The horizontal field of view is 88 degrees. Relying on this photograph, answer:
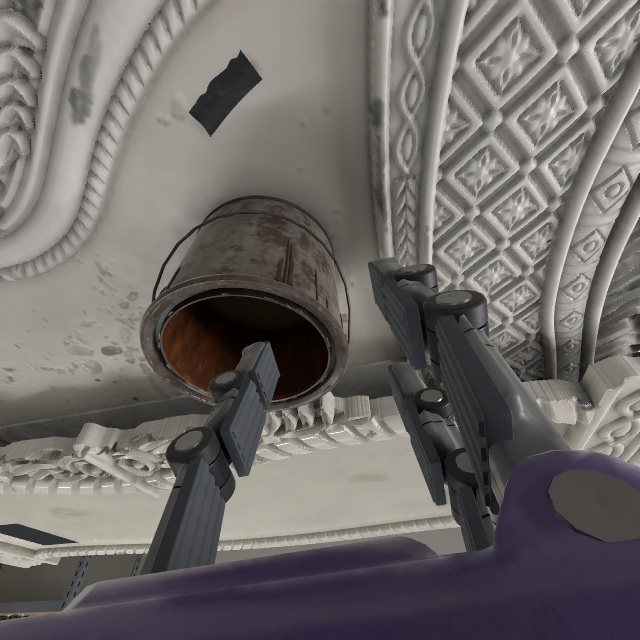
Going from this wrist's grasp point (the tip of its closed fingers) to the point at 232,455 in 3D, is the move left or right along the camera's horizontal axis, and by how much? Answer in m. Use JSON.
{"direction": "left", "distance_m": 0.032}

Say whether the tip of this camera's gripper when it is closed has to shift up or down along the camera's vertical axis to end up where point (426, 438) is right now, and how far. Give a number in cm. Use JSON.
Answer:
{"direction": "down", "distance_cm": 2.1}

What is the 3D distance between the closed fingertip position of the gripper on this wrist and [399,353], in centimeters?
46.4

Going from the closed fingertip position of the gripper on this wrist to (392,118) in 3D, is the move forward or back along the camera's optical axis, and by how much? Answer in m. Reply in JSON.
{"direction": "forward", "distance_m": 0.168}

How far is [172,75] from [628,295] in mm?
631

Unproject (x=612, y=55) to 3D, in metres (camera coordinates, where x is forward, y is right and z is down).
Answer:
(0.276, 0.245, -0.221)

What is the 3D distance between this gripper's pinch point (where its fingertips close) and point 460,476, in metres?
0.067

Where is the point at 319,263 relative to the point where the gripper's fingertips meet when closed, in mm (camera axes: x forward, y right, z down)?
(196, -4, -79)

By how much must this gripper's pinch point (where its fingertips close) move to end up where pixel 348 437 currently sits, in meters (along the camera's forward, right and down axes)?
(0.375, 0.042, 0.165)

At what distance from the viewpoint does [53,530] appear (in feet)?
3.220

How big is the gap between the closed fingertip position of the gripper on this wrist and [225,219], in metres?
0.264

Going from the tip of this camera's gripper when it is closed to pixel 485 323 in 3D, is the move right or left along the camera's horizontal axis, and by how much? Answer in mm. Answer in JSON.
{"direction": "right", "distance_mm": 36}

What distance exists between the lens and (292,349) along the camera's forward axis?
451mm

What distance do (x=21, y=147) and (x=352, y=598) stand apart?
46.6 centimetres

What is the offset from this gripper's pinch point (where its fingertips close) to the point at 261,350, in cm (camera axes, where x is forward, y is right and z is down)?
(0.8, -3.1, -0.6)

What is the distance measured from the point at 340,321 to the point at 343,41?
0.821ft

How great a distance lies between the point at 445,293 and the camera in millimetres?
86

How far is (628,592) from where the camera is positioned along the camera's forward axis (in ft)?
0.073

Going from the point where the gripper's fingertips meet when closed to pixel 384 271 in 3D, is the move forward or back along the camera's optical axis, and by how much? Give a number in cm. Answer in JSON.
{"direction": "back", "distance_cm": 2.1}

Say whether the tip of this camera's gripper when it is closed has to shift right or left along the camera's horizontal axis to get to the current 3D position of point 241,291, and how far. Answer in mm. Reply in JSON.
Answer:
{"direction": "left", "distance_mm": 69}
